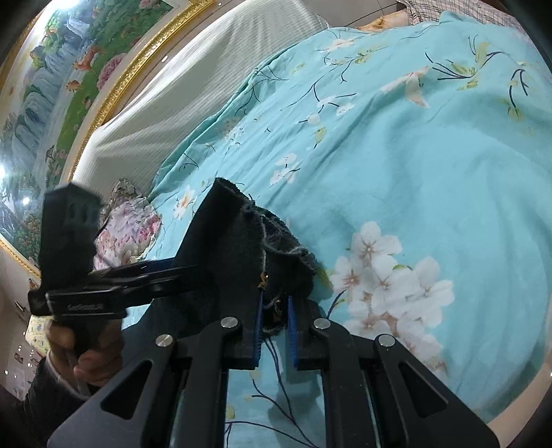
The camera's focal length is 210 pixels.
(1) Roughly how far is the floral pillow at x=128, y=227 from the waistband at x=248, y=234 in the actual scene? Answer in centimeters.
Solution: 61.3 cm
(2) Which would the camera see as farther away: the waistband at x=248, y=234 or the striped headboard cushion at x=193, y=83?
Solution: The striped headboard cushion is the more distant one.
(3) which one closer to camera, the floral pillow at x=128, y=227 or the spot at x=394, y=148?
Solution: The spot at x=394, y=148 is nearer.
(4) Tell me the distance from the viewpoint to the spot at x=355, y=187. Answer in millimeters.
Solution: Maybe 130 mm.
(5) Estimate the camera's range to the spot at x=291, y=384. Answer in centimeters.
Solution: Estimated at 8.9 cm.
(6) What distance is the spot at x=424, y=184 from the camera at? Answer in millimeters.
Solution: That's 92 mm.
